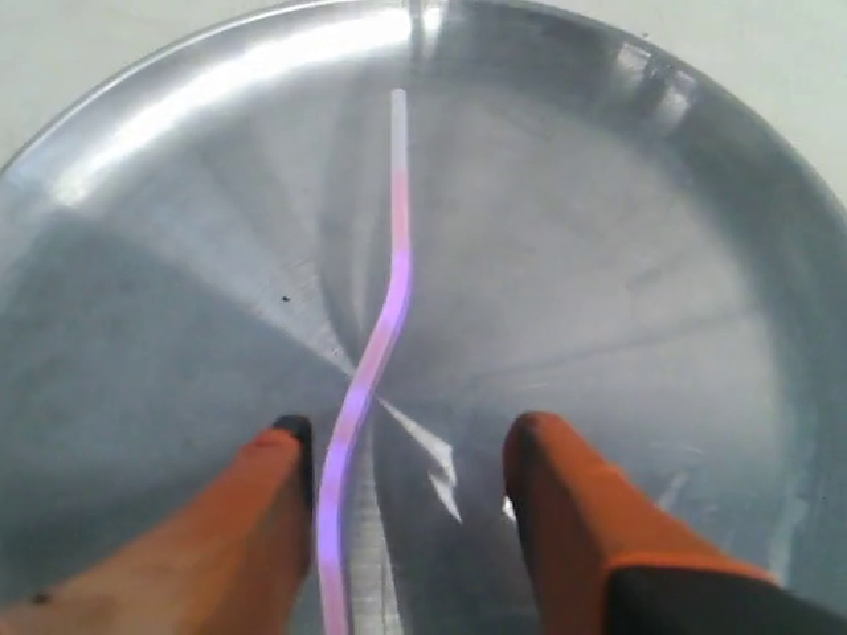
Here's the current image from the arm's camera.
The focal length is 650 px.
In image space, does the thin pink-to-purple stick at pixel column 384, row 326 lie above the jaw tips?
yes
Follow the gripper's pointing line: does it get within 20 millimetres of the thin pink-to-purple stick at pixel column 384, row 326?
yes
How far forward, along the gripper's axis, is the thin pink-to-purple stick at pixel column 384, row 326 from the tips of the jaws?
roughly 6.1 centimetres
